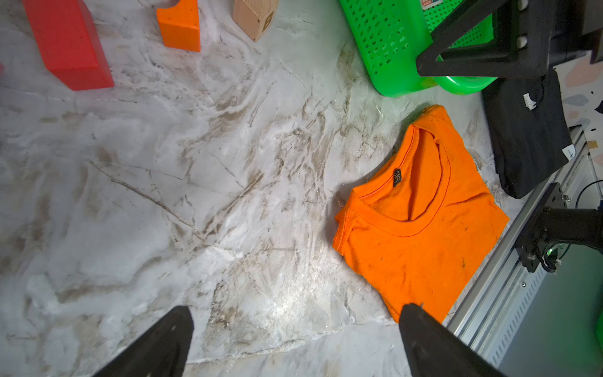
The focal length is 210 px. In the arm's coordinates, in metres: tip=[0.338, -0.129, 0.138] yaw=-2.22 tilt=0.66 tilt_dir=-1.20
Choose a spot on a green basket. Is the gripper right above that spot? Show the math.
Green basket: at (392, 26)
Going straight down, the gripper lands at: (251, 258)
Gap right in the picture ≈ 0.124 m
Gap up in the picture ≈ 0.216 m
Picture right, in the arm's axes = (cos(yaw), sin(yaw)) = (cos(-2.22), sin(-2.22)) = (-0.605, -0.797)
Picture up, in the arm's axes = (-sin(yaw), cos(yaw)) = (0.797, -0.605)
Move = gap right * picture right + gap up * picture up = 0.124 * (-0.605, -0.797) + 0.216 * (0.797, -0.605) = (0.097, -0.230) m
New position = tip + move = (0.338, -0.129) + (0.097, -0.230) = (0.435, -0.359) m
Distance to move = sqrt(0.097^2 + (-0.230)^2) = 0.250 m
Lined up (within 0.02 m)? 0.250 >= 0.02, so no
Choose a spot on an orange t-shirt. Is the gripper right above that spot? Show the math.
Orange t-shirt: at (419, 232)
Going straight down, the gripper lands at: (251, 258)
Gap right in the picture ≈ 0.223 m
Gap up in the picture ≈ 0.017 m
Picture right, in the arm's axes = (cos(yaw), sin(yaw)) = (cos(-2.22), sin(-2.22)) = (-0.605, -0.797)
Picture up, in the arm's axes = (-sin(yaw), cos(yaw)) = (0.797, -0.605)
Move = gap right * picture right + gap up * picture up = 0.223 * (-0.605, -0.797) + 0.017 * (0.797, -0.605) = (-0.121, -0.188) m
New position = tip + move = (0.338, -0.129) + (-0.121, -0.188) = (0.217, -0.317) m
Distance to move = sqrt((-0.121)^2 + (-0.188)^2) = 0.224 m
Lined up (within 0.02 m)? 0.224 >= 0.02, so no
